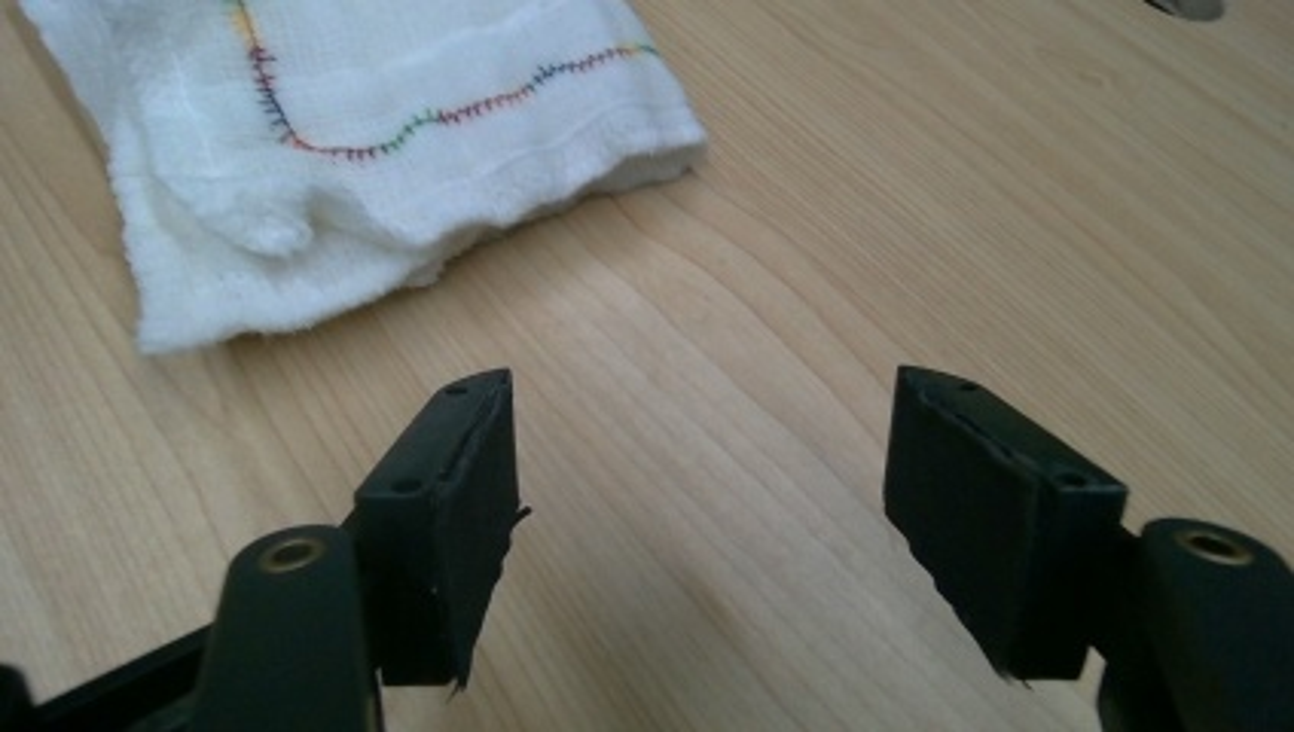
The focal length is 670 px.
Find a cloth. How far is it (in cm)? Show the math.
Position in the image: (343, 132)
Edge pixels: (111, 176), (666, 176)
Size in the image = 666 - 111 = 555 px
True size ≈ 13.0 cm
Distance from the camera = focal length × true size / size in the image = 670 × 13.0 / 555 = 15.7 cm
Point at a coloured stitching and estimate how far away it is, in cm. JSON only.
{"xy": [434, 117], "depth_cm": 15.6}
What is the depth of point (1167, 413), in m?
0.18
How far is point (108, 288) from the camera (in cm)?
14.9
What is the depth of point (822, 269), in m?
0.18
